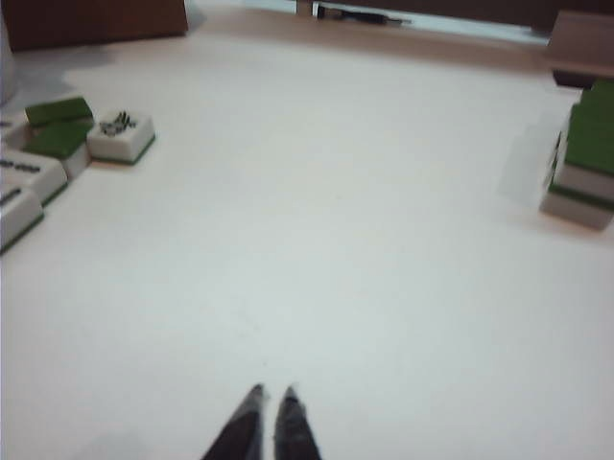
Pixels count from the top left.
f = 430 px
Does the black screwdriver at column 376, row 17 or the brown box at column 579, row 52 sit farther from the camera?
the black screwdriver

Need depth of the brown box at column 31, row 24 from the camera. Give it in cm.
45.7 centimeters

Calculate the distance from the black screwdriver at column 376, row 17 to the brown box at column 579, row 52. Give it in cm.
26.1 centimeters

